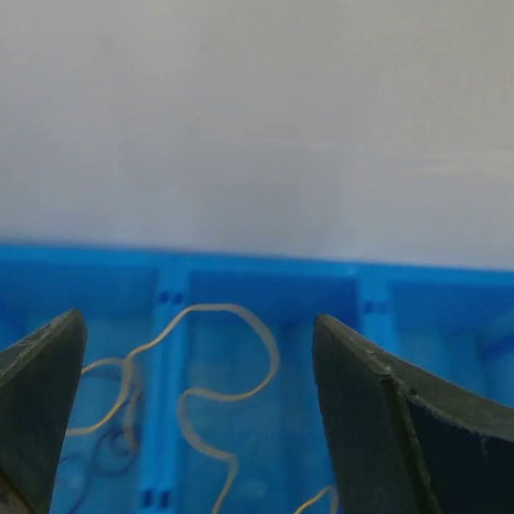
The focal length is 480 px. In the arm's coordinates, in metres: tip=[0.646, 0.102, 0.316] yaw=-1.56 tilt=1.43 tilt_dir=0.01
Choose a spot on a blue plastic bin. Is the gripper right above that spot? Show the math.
Blue plastic bin: at (479, 324)
Going straight down, the gripper lands at: (192, 466)
Offset right in the picture ≈ 0.260 m
Offset up in the picture ≈ 0.116 m
Picture right, in the arm's axes = (cos(yaw), sin(yaw)) = (cos(-1.56), sin(-1.56)) = (0.011, -1.000)
Picture up, in the arm's axes = (-sin(yaw), cos(yaw)) = (1.000, 0.011)
Move = offset right · picture right + offset up · picture up = 0.260 · (0.011, -1.000) + 0.116 · (1.000, 0.011) = (0.119, -0.259) m
New position = tip + move = (0.646, 0.102) + (0.119, -0.259) = (0.765, -0.157) m
Distance to move = √(0.119² + (-0.259)²) = 0.285 m
Lined up (within 0.02 m)? 0.285 ≥ 0.02, so no
